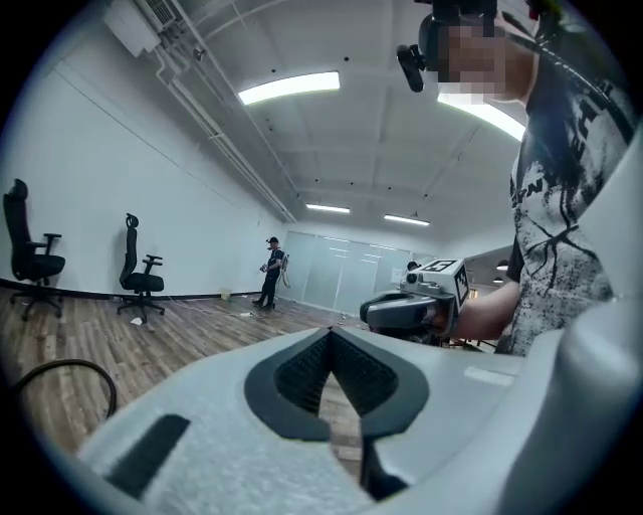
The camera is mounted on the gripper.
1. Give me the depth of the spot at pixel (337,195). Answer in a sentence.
The depth of the spot at pixel (337,195) is 470.0 centimetres.
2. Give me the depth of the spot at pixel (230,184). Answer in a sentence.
The depth of the spot at pixel (230,184) is 288.8 centimetres.
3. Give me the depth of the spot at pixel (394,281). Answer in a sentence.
The depth of the spot at pixel (394,281) is 458.1 centimetres.
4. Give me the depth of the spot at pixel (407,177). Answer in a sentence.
The depth of the spot at pixel (407,177) is 334.6 centimetres.
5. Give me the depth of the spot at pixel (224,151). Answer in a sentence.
The depth of the spot at pixel (224,151) is 213.6 centimetres.
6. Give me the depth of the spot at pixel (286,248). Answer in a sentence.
The depth of the spot at pixel (286,248) is 537.6 centimetres.
